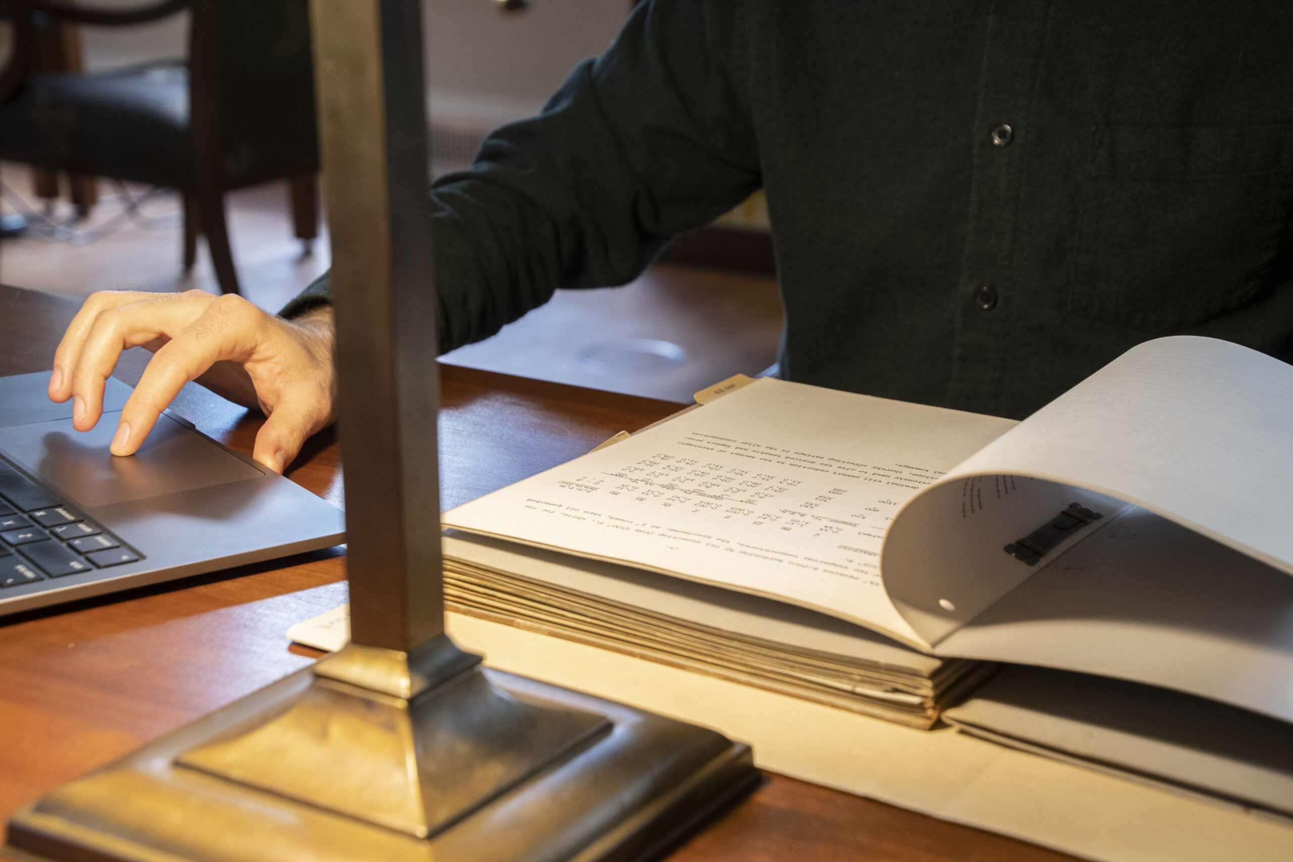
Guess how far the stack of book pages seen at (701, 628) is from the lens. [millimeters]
Roughly 665 millimeters
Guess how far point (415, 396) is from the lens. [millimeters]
Roughly 558 millimeters
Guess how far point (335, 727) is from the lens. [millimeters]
Roughly 573 millimeters
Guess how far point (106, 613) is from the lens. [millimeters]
Roughly 705 millimeters
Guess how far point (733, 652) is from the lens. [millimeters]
Roughly 663 millimeters
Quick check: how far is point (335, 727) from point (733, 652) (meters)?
Roughly 0.158 meters
